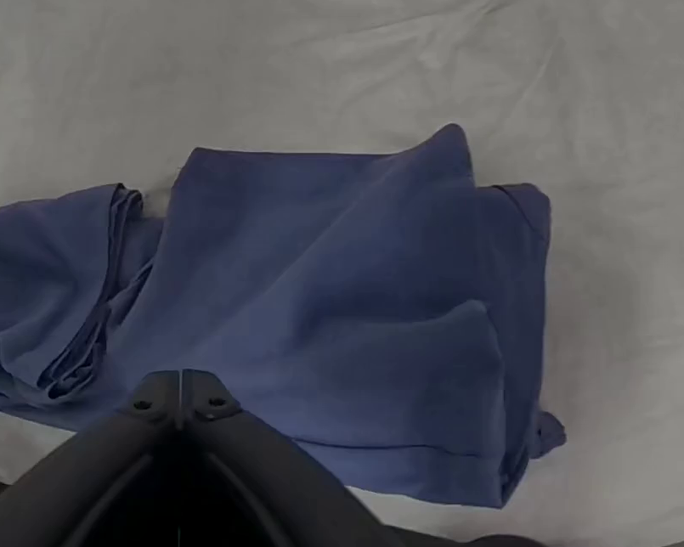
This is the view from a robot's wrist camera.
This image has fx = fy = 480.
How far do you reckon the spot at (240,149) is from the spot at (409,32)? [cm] 14.9 cm
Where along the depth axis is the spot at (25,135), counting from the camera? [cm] 34.0 cm
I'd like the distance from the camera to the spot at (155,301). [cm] 25.1 cm
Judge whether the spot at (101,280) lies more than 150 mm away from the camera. yes
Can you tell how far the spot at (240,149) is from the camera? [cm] 30.4 cm
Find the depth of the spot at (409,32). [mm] 319 mm
